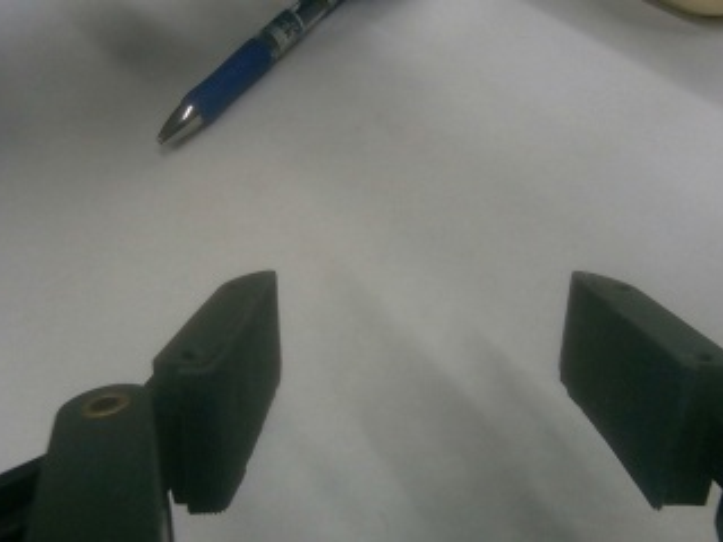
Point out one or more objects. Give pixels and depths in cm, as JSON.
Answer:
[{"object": "bare white table", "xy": [410, 170], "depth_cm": 16.3}, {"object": "blue pen", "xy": [240, 73], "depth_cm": 18.1}]

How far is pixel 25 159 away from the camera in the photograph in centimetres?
18.3

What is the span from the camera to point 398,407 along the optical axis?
4.93 inches

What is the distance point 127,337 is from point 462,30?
0.549 feet

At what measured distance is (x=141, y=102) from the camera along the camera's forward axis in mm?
193

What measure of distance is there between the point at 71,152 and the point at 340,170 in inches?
3.98

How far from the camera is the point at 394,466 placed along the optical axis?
11.8cm

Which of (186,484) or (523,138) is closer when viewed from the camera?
(186,484)

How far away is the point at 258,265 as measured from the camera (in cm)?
15.0

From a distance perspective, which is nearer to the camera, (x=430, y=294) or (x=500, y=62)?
(x=430, y=294)

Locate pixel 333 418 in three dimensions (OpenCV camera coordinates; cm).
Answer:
(-0.7, 3.8, 12.5)

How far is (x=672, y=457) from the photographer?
0.07 meters

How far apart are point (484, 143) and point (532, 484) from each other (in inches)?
4.23

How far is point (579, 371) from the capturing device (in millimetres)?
89

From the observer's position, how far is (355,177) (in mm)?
164

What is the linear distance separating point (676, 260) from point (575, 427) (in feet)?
0.20

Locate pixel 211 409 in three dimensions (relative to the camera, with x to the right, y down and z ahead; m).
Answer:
(-0.020, 0.018, 0.065)

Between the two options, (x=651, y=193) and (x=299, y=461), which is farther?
(x=651, y=193)
